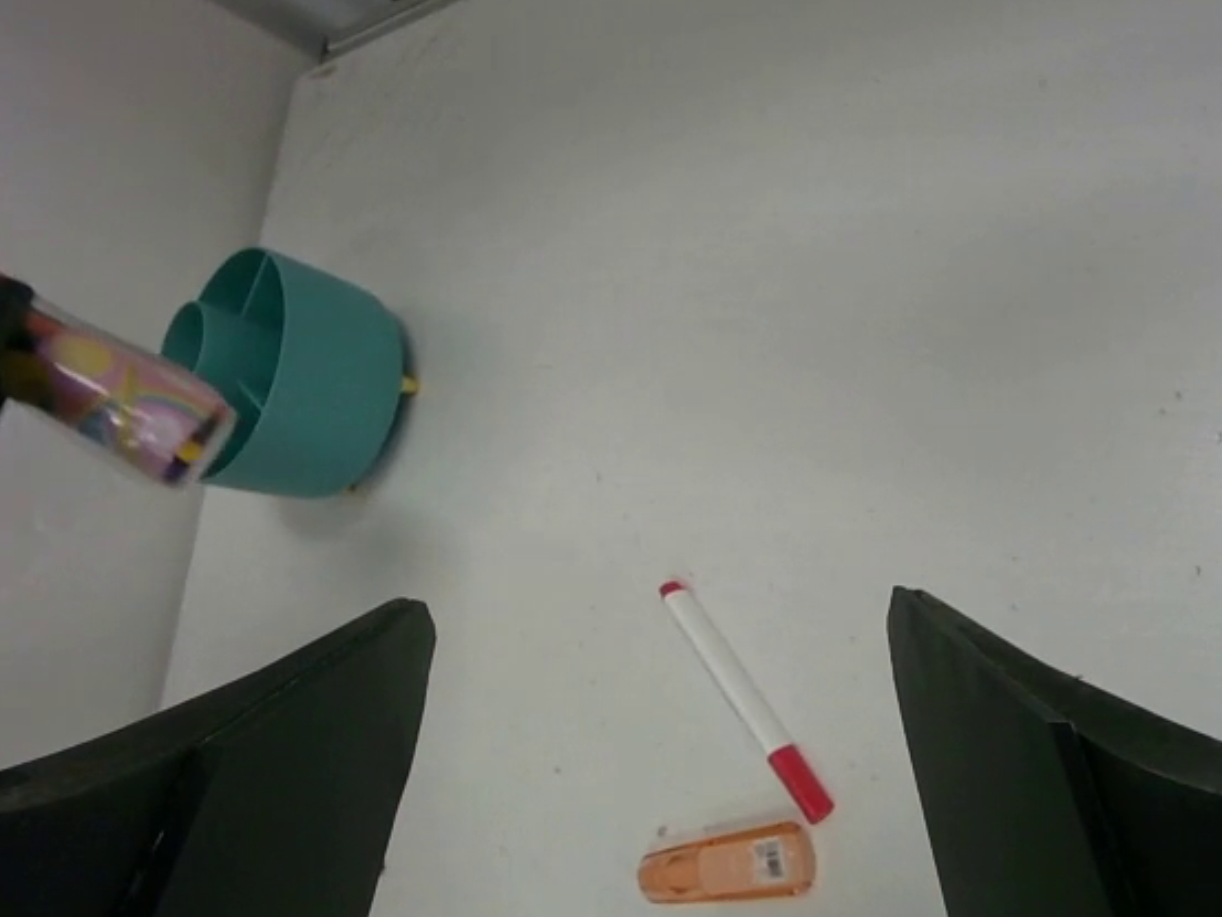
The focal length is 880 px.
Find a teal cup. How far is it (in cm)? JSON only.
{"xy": [299, 345], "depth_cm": 48.7}
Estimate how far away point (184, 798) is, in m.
0.077
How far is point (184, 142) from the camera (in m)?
0.718
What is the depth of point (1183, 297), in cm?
29.6
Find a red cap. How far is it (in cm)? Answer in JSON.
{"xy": [785, 761], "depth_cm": 34.9}
